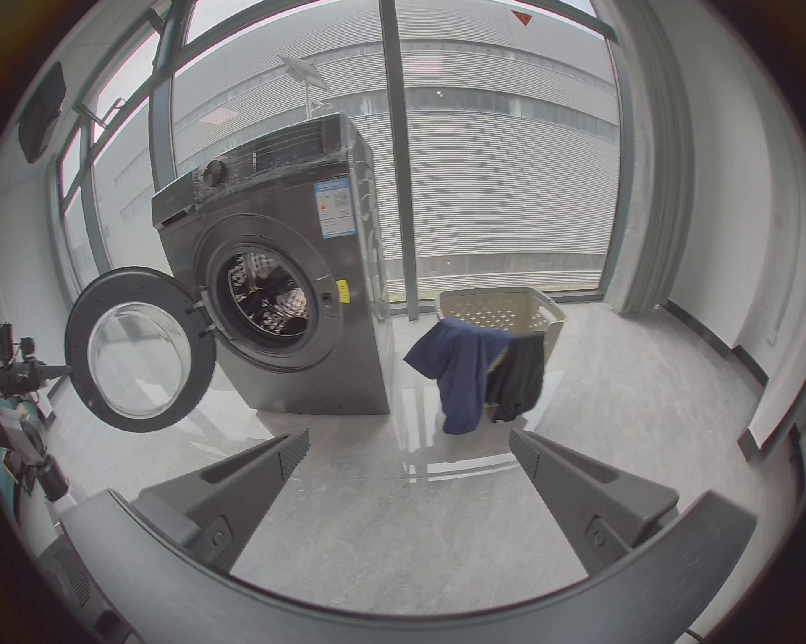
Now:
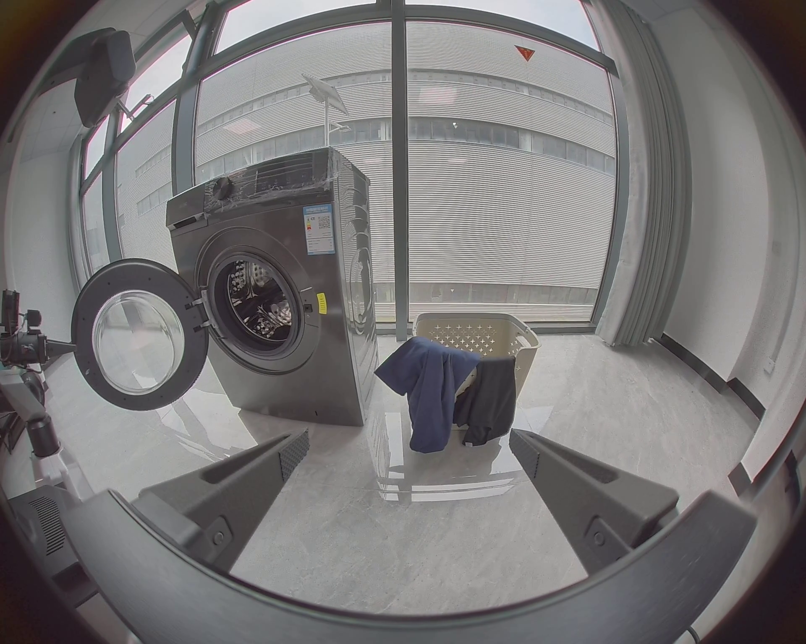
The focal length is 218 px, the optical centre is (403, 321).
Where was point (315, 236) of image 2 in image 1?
[331, 216]
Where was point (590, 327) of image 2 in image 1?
[598, 295]
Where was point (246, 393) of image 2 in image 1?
[261, 393]
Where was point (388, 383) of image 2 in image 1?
[419, 368]
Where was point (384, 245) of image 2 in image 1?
[385, 221]
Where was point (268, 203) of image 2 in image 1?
[271, 182]
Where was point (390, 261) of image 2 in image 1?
[392, 237]
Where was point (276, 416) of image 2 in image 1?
[297, 413]
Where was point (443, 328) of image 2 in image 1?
[464, 305]
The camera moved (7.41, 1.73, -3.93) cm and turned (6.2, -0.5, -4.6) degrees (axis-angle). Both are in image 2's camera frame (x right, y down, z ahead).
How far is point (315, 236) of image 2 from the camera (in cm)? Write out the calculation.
In image 1: (331, 216)
Lens distortion: too large to triangulate
Estimated depth: about 44.8 cm
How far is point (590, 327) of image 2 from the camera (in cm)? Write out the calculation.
In image 1: (598, 295)
Lens distortion: too large to triangulate
Estimated depth: about 132.0 cm
